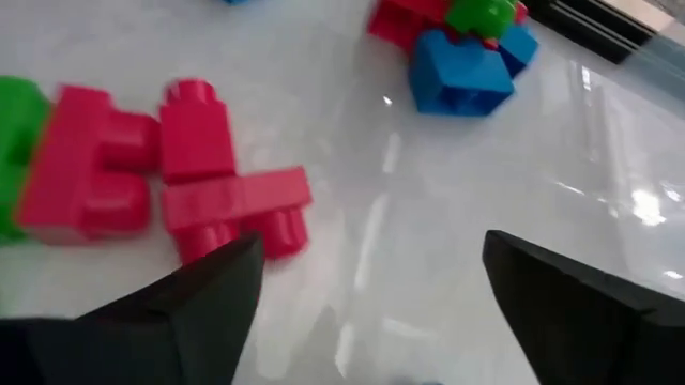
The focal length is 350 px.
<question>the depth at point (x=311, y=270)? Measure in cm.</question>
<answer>Around 18.0 centimetres.</answer>
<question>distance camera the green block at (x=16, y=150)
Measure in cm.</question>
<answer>Around 13.6 centimetres.</answer>
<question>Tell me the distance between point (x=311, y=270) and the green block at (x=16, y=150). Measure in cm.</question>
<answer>Around 13.4 centimetres.</answer>
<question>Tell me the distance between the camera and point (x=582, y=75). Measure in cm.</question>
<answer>Around 34.3 centimetres.</answer>
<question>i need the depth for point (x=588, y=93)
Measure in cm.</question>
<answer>Around 33.2 centimetres.</answer>
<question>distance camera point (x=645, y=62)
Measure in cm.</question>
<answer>Around 38.3 centimetres.</answer>
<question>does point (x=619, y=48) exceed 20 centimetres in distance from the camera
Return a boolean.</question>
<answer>True</answer>
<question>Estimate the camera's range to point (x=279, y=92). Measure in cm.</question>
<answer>Around 22.2 centimetres.</answer>
